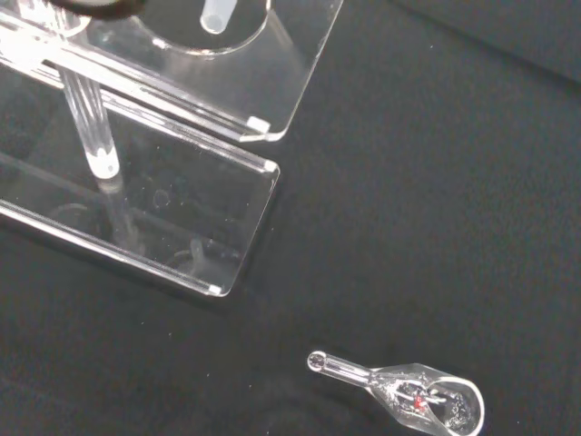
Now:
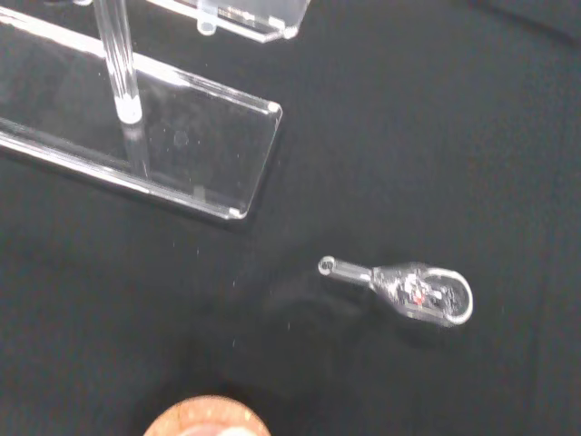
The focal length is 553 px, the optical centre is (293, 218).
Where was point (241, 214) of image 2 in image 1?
[223, 292]
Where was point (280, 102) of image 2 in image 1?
[278, 160]
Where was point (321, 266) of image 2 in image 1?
[311, 361]
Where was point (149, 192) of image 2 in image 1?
[122, 259]
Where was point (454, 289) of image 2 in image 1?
[463, 396]
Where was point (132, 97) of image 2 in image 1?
[108, 152]
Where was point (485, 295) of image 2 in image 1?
[499, 402]
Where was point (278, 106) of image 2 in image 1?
[275, 166]
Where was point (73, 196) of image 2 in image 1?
[31, 262]
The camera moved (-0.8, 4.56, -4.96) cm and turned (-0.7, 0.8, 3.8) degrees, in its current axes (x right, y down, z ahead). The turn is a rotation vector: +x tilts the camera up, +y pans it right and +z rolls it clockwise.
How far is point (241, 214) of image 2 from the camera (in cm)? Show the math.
In image 1: (223, 292)
Lens distortion: small
Without the rotation = (223, 292) rotated by (0.7, -0.8, -3.8) degrees = (220, 290)
Parallax in y = 290 - 214 = 76 px
Pixels from centre = 290 - 218 = 72 px
Depth = (focal length · move down - pixels from centre · move ahead) / parallax = (553 · 4.56 - 72 · (-4.96)) / 76 = (2521.68 - (-357.12)) / 76 = 2878.8 / 76 = 37.9 cm
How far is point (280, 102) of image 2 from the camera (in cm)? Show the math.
In image 1: (278, 160)
Lens distortion: small
Without the rotation = (278, 160) rotated by (0.7, -0.8, -3.8) degrees = (266, 155)
Parallax in y = 155 - 102 = 53 px
Pixels from centre = 155 - 218 = -63 px
Depth = (focal length · move down - pixels from centre · move ahead) / parallax = (553 · 4.56 - (-63) · (-4.96)) / 53 = (2521.68 - 312.48) / 53 = 2209.2 / 53 = 41.7 cm
